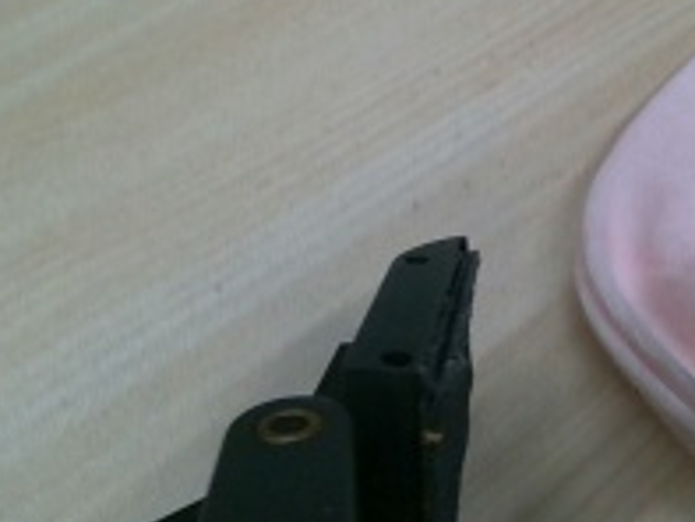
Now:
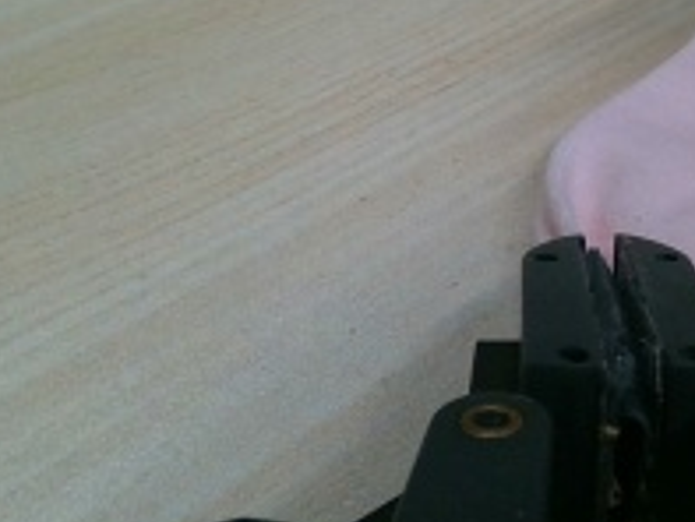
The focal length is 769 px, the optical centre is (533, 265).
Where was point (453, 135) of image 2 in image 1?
[499, 136]
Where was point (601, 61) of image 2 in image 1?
[642, 51]
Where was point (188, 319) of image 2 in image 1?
[264, 329]
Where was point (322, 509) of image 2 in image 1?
hidden
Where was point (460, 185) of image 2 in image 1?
[507, 188]
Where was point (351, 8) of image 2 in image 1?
[396, 1]
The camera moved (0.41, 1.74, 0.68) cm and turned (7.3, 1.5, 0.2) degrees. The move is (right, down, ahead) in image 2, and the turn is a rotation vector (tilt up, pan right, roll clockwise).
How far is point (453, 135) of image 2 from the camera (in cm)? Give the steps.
Same point in image 1: (499, 136)
Lens distortion: small
Corrected for the turn = (499, 136) rotated by (-7.3, -1.5, -0.2) degrees = (479, 235)
Shift in y = 235 − 135 = 100 px
Pixels from centre = 235 − 265 = -30 px
Depth = (focal length × move down − pixels from centre × move ahead) ÷ shift = (769 × 1.74 − (-30) × 0.68) ÷ 100 = (1338.06 − (-20.4)) ÷ 100 = 1358.46 ÷ 100 = 13.6 cm
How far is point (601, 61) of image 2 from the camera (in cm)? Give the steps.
Same point in image 1: (642, 51)
Lens distortion: small
Corrected for the turn = (642, 51) rotated by (-7.3, -1.5, -0.2) degrees = (618, 154)
Shift in y = 154 − 61 = 93 px
Pixels from centre = 154 − 265 = -111 px
Depth = (focal length × move down − pixels from centre × move ahead) ÷ shift = (769 × 1.74 − (-111) × 0.68) ÷ 93 = (1338.06 − (-75.48)) ÷ 93 = 1413.54 ÷ 93 = 15.2 cm
